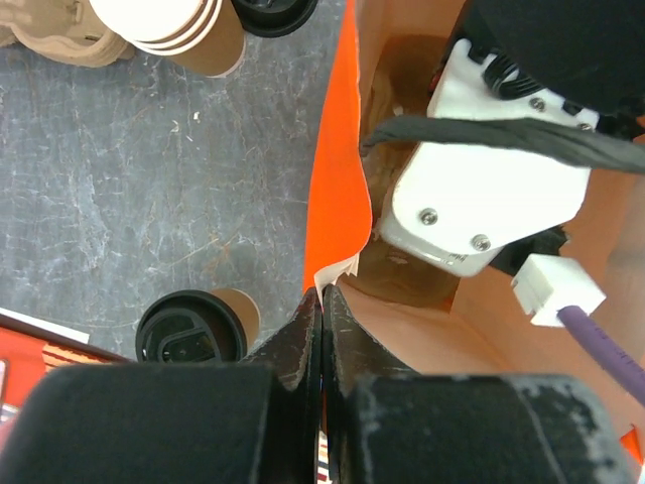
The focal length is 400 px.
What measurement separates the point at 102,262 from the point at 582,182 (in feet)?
1.41

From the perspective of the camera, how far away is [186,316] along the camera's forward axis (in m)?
0.29

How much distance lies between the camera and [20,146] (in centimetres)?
41.4

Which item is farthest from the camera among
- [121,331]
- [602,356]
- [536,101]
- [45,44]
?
[121,331]

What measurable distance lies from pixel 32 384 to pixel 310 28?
472 mm

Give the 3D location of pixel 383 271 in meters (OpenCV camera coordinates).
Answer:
(0.047, 0.024, 0.341)

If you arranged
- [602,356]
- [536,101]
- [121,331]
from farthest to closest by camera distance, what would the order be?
[121,331] → [536,101] → [602,356]

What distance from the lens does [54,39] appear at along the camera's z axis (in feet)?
1.11

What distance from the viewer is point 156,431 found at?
1.20 inches

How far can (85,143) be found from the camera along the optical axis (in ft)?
1.33

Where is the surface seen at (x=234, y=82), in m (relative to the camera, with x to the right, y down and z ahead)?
(-0.091, -0.156, 0.380)

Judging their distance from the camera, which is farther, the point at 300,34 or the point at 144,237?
the point at 144,237

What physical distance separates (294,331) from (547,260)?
0.281 feet

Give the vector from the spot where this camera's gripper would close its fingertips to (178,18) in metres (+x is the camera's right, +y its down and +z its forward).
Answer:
(-0.100, -0.172, 0.117)

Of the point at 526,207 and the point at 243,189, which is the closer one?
the point at 526,207

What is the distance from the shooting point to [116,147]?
400mm

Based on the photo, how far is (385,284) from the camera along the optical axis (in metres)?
0.34

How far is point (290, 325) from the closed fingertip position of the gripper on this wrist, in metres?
0.05

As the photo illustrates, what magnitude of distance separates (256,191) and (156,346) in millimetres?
167

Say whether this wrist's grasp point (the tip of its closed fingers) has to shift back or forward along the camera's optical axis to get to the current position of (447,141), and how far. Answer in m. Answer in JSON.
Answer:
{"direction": "back", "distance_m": 0.033}

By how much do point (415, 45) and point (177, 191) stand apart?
0.843 ft

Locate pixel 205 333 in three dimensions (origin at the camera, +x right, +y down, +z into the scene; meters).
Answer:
(-0.091, 0.066, 0.290)

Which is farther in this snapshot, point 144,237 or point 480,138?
point 144,237

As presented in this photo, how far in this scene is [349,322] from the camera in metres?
0.10

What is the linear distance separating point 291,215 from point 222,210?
0.230 feet

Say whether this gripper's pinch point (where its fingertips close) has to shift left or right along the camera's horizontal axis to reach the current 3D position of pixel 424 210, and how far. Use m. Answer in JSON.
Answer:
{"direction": "right", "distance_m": 0.033}

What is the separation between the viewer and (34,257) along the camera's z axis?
42.0 cm
